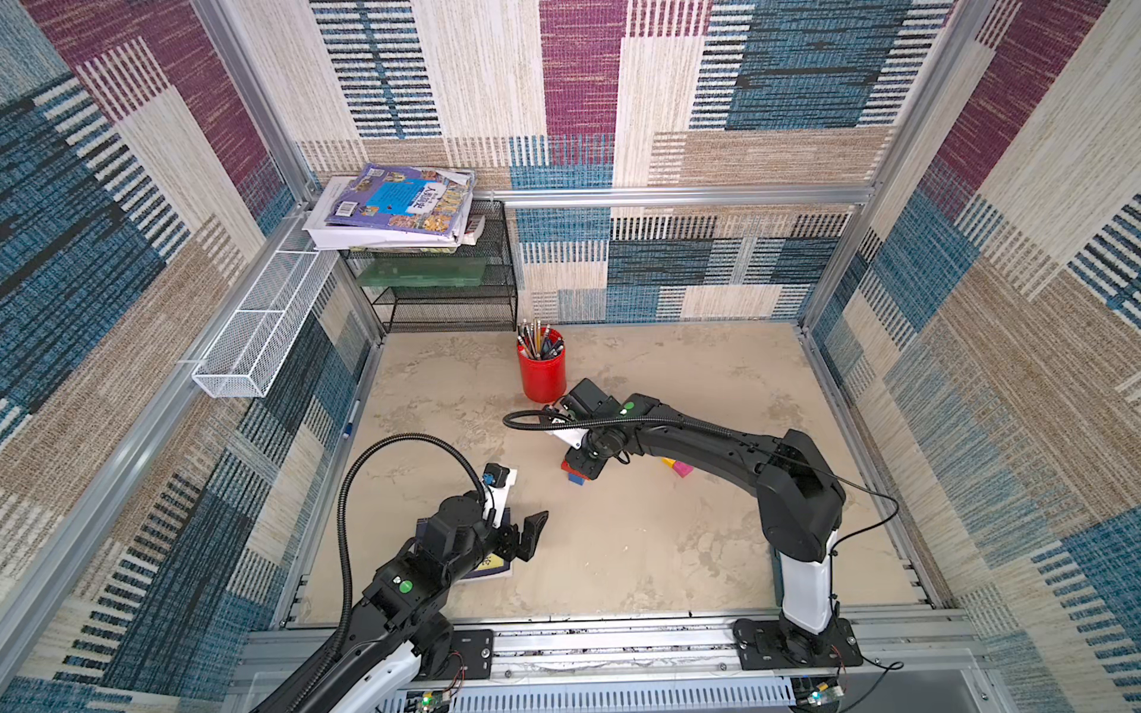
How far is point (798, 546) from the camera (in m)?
0.509
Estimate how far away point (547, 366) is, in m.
0.971
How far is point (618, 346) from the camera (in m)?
1.196
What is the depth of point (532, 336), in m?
1.018
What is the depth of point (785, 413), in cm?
105.7
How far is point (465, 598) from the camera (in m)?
0.811
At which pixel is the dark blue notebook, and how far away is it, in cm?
(494, 563), 82.9 cm
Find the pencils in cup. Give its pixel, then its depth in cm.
(536, 341), 102.5 cm
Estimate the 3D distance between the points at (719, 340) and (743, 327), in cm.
9.9
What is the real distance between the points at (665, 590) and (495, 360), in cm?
66.4
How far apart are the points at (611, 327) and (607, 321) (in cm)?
3.2
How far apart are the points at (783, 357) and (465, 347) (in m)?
0.832
